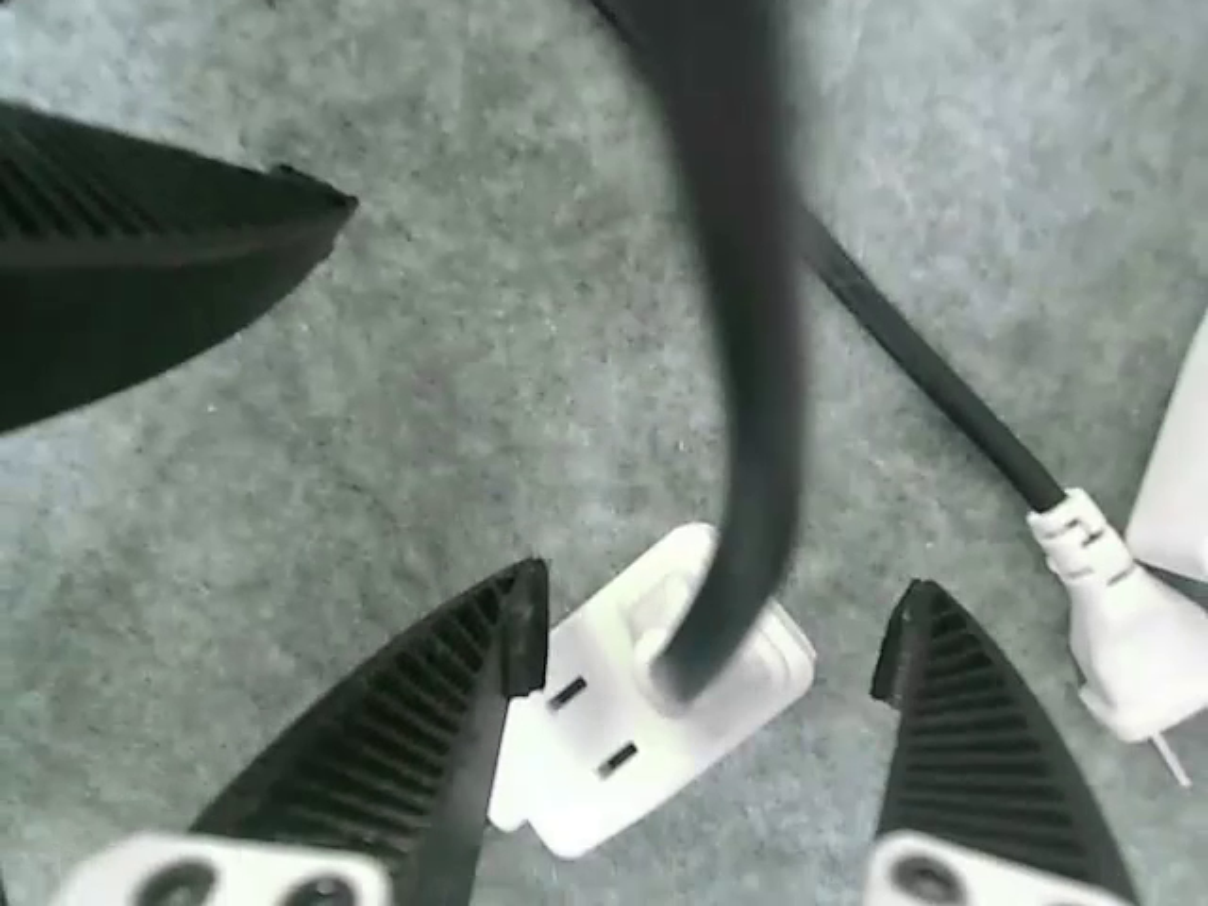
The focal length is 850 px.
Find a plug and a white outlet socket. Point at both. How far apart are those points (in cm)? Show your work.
Plug: pixel (1114, 612), depth ≈ 13.0 cm
White outlet socket: pixel (633, 738), depth ≈ 13.8 cm
Difference in the image plane ≈ 7.7 cm
Depth difference = 13.8 - 13.0 = 0.8 cm
Straight-line distance = √(difference in the image plane² + depth difference²) = √(7.7² + 0.8²) = 7.7 cm
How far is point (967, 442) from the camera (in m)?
0.14
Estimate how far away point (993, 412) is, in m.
0.13
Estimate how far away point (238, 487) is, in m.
0.14
